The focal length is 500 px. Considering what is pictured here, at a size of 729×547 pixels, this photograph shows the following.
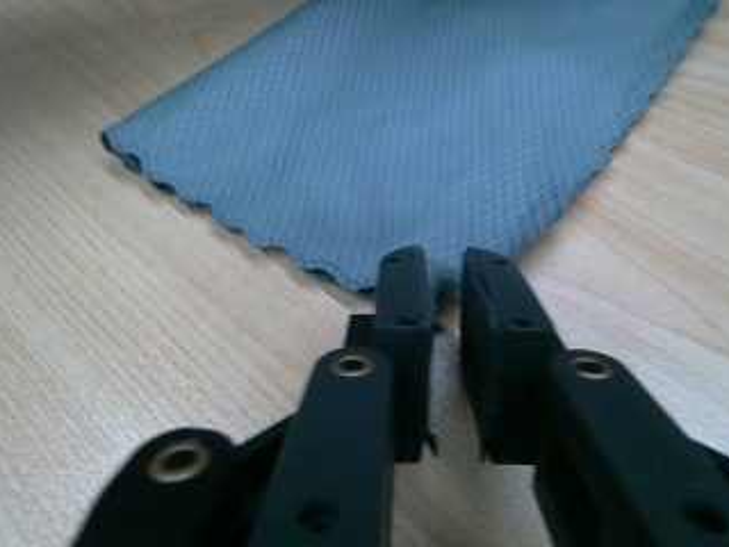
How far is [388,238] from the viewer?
115 millimetres

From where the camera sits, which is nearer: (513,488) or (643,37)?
(513,488)

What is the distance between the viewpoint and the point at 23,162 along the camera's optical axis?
162mm

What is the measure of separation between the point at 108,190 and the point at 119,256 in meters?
0.03

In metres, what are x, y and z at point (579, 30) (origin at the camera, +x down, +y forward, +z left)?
(-0.084, 0.165, -0.074)

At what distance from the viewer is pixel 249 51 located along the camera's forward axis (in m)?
0.17

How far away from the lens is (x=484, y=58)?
0.16 m

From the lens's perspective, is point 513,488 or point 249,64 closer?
point 513,488

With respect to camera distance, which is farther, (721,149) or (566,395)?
(721,149)

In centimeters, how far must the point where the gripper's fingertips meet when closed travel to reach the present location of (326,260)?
2.8

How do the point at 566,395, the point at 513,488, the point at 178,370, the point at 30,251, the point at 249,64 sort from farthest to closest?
the point at 249,64 > the point at 30,251 > the point at 178,370 > the point at 513,488 > the point at 566,395

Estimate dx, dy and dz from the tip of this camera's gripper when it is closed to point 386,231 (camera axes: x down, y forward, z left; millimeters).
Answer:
(-16, 4, 12)

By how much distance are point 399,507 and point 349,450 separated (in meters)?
0.05

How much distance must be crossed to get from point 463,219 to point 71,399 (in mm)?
98

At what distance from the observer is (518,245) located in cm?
11.0

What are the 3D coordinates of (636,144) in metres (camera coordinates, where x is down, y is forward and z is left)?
(-0.038, 0.138, -0.080)

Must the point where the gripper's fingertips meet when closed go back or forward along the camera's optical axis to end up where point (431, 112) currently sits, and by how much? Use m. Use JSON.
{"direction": "forward", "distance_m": 0.035}

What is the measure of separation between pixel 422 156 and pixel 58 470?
11.1cm

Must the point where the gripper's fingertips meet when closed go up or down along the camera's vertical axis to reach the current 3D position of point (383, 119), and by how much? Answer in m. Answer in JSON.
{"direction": "up", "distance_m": 0.052}

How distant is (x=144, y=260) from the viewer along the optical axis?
0.14m

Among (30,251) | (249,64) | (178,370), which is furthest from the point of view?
(249,64)

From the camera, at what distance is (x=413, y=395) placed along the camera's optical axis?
0.248 ft

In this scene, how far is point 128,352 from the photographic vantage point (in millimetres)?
121

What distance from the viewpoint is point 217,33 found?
19.2 cm

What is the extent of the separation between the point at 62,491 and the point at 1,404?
28 millimetres

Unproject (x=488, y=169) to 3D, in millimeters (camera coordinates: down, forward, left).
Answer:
(-27, 127, -32)

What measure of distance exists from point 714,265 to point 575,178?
40 mm
